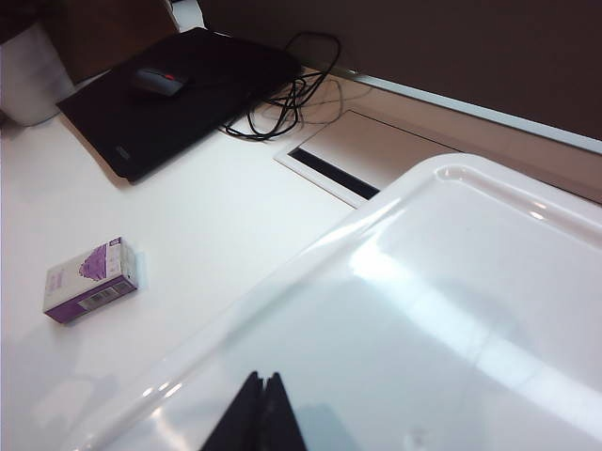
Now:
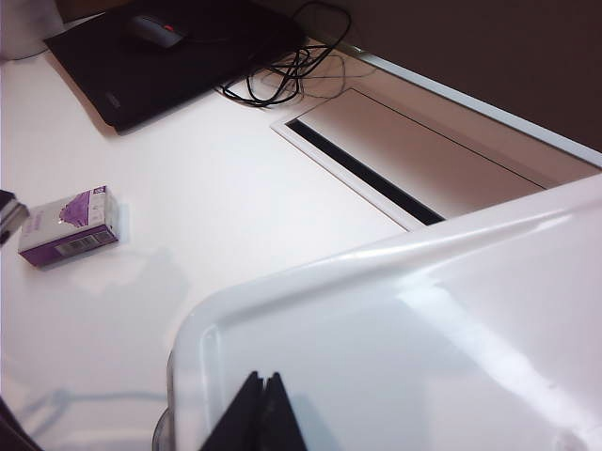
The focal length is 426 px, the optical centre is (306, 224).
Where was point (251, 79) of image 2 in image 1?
[252, 114]
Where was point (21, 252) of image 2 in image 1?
[46, 311]
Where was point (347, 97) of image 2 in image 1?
[346, 119]
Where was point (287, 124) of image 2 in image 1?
[289, 154]
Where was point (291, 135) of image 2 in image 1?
[294, 164]
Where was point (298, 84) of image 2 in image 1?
[297, 113]
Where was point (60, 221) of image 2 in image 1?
[80, 276]
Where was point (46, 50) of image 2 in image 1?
[59, 113]
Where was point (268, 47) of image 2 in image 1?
[264, 82]
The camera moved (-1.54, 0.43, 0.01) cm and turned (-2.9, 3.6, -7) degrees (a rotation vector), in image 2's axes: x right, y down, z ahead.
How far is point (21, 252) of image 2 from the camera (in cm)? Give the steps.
In image 1: (46, 311)
Lens distortion: small
Without the rotation = (46, 311) rotated by (2.9, -3.6, 7) degrees = (2, 257)
Shift in x = 2 − 21 = -19 px
Pixels from centre = 2 − 306 = -304 px
Depth = (focal length × move right − pixels from centre × move ahead) / shift = (426 × (-1.54) − (-304) × 0.01) / (-19) = (-656.04 − (-3.04)) / (-19) = -653 / (-19) = 34.4 cm
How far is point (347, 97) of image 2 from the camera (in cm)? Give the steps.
In image 1: (346, 119)
Lens distortion: small
Without the rotation = (346, 119) rotated by (2.9, -3.6, 7) degrees = (333, 101)
Shift in x = 333 − 347 = -14 px
Pixels from centre = 333 − 306 = 27 px
Depth = (focal length × move right − pixels from centre × move ahead) / shift = (426 × (-1.54) − 27 × 0.01) / (-14) = (-656.04 − 0.27) / (-14) = -656.31 / (-14) = 46.9 cm
